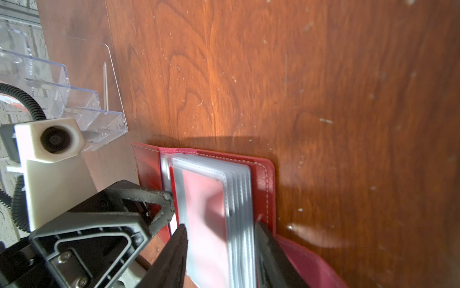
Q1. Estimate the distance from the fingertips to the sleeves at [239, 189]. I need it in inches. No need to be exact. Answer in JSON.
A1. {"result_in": 1}

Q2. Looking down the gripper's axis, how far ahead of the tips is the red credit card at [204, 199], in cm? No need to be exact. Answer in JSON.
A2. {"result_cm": 1}

